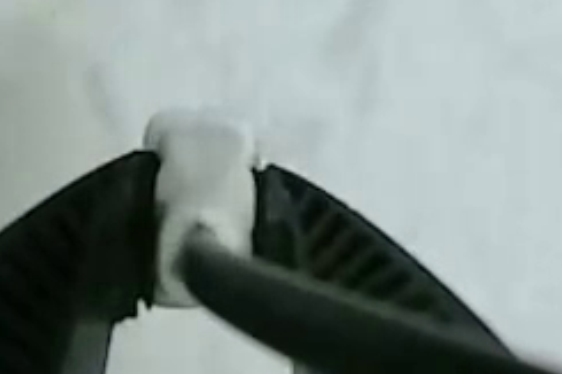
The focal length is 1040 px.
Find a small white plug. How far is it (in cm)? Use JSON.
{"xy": [196, 150], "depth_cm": 13.5}
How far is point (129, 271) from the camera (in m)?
0.124
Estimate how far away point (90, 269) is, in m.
0.114
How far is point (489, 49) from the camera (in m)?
0.208
